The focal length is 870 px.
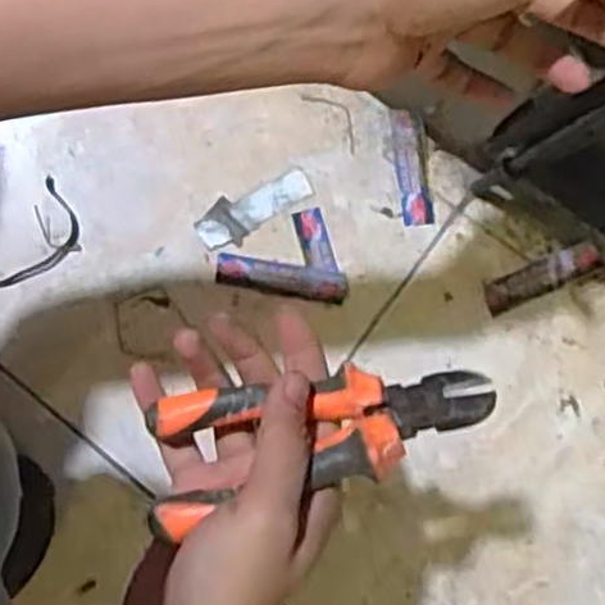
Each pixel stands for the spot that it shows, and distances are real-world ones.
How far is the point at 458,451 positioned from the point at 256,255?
20.3 cm

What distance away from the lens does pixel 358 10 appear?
1.056ft

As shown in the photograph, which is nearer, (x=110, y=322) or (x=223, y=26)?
(x=223, y=26)

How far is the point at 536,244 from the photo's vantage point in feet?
2.327

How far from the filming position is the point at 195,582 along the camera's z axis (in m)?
0.353

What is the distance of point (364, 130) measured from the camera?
0.696 meters

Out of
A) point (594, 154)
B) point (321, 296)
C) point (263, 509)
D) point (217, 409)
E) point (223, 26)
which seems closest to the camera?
point (223, 26)

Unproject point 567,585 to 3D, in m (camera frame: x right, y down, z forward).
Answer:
(0.179, 0.193, 0.689)

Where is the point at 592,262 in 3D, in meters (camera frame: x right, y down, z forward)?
(0.216, -0.035, 0.713)

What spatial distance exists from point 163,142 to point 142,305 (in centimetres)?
12.9

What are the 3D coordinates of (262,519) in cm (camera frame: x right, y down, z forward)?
(-1.8, 8.3, 35.5)

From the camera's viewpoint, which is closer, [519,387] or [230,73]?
[230,73]

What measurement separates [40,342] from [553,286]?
39.3 centimetres

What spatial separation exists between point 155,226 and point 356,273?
6.29 inches

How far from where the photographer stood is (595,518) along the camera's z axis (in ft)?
2.289

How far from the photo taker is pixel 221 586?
34.8cm

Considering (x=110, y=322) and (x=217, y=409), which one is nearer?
(x=217, y=409)

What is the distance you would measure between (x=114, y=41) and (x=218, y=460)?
21.8 centimetres

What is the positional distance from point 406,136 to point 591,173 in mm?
143

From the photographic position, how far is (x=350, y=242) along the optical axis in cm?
69.3

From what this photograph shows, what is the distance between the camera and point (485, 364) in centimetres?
69.2

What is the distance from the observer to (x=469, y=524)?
0.686 m

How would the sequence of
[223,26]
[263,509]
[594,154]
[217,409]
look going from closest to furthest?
1. [223,26]
2. [263,509]
3. [217,409]
4. [594,154]
